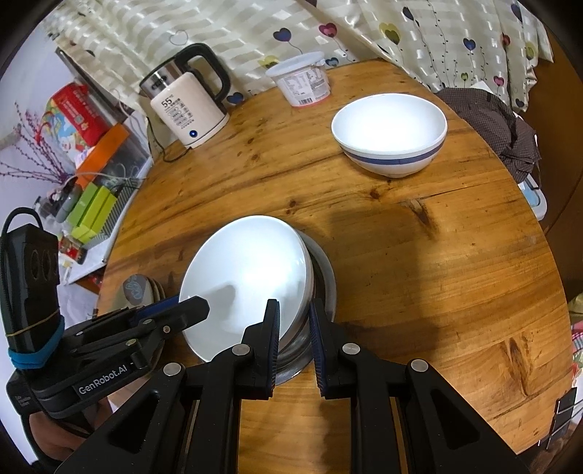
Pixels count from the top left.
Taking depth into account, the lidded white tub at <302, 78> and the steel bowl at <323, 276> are 347 millimetres apart.
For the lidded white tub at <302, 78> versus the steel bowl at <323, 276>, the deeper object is the lidded white tub.
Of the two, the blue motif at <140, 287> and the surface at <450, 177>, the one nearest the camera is the surface at <450, 177>.
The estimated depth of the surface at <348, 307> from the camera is 168 millimetres.
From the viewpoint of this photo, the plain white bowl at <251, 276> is 182 millimetres away.
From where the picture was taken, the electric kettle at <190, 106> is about 400 millimetres away.
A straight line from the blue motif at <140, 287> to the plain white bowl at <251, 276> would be 190 millimetres long.
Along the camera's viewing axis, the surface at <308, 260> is 136 millimetres out.
